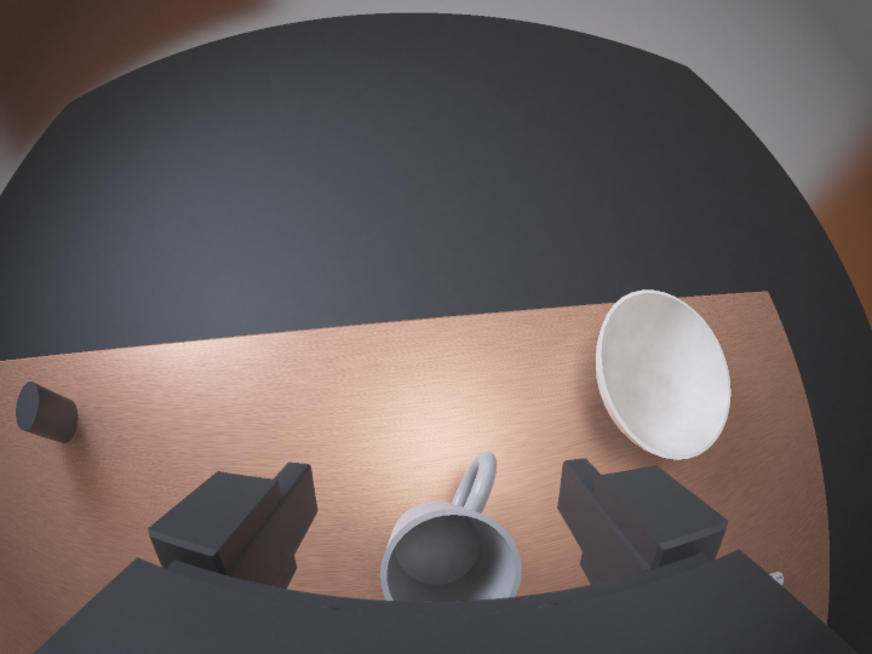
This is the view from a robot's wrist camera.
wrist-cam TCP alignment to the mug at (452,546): 11 millimeters to the right; 112 millimeters down.
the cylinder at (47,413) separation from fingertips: 366 millimeters.
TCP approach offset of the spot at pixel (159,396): 147 millimeters.
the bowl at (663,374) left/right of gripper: Right.
